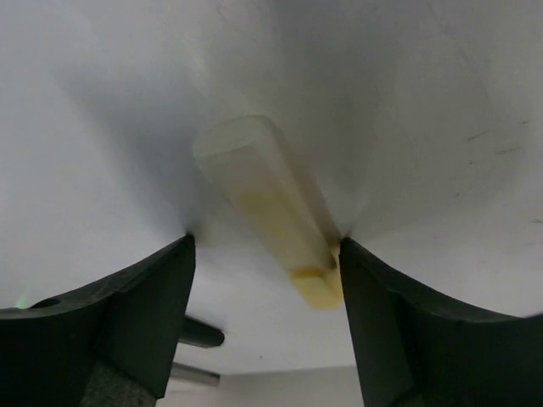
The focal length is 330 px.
How far off is point (401, 324) from whoever took this picture? Answer in millimeters. Tell me briefly. Depth: 71 mm.
How far back from the lens is point (87, 393)? Answer in millimeters. Tell me briefly. Roughly 70 mm from the viewpoint.
Measure the straight-line distance from point (87, 393) to point (347, 142). Answer in millimeters. Tell me briefly. It comes to 89 mm.
which is nearer, point (347, 142) or point (338, 32)
Tell me briefly. Going with point (338, 32).
